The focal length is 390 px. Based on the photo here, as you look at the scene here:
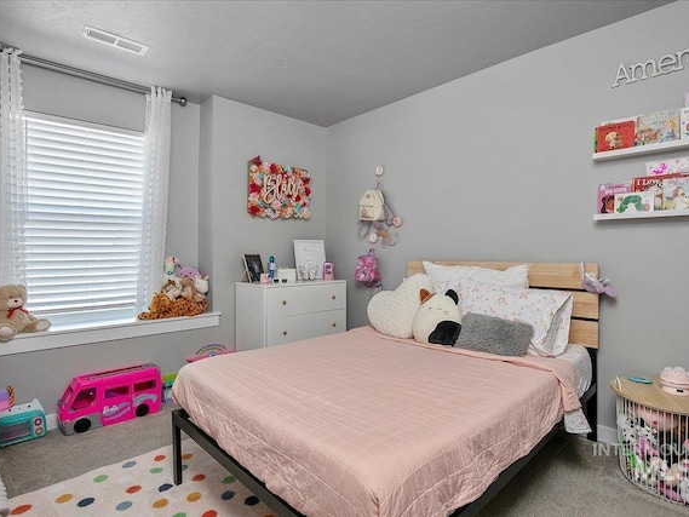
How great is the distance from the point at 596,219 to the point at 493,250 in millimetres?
706

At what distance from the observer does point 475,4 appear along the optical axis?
2.10 metres

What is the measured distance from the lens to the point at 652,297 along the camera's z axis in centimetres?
214

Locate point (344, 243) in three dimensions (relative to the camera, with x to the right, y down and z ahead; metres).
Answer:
(0.00, -0.15, 4.06)

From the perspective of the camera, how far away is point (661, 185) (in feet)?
6.78

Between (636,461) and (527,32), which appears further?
(527,32)

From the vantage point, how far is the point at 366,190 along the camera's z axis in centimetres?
379

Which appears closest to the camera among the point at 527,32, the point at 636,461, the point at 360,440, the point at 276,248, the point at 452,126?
the point at 360,440

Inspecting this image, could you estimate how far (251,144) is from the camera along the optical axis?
3.65 metres

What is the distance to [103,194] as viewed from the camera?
3.14 metres

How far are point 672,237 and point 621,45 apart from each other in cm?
116

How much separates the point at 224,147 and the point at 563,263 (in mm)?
2867

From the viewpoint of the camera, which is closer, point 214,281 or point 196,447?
point 196,447

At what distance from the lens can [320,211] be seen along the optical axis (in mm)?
4243

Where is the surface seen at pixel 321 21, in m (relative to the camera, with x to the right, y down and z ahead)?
(-0.13, -1.39, 2.28)

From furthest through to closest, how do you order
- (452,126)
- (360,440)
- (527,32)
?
1. (452,126)
2. (527,32)
3. (360,440)

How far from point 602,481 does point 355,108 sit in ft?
10.9

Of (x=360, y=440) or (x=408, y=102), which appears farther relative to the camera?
(x=408, y=102)

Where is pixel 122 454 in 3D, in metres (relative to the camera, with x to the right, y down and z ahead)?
(-1.29, 1.14, 2.30)

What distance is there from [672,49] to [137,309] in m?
3.98

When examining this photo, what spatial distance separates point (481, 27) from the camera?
2.31 m

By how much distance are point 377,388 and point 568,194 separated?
1790 mm

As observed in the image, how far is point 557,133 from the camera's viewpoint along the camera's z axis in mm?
2494
